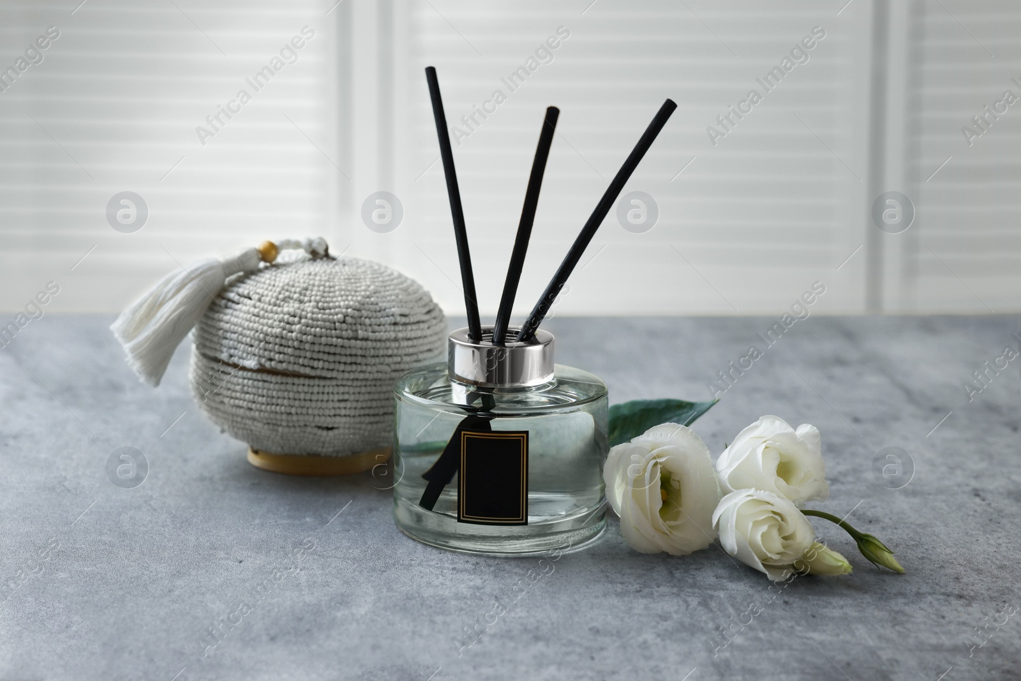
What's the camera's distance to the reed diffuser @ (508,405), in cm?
55.1 centimetres
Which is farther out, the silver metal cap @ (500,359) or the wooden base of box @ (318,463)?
The wooden base of box
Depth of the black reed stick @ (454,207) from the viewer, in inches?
22.5 inches
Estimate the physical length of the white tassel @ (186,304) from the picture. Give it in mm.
103 millimetres
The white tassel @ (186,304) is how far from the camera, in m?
0.622 metres
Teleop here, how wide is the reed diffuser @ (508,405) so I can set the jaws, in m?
0.085 metres
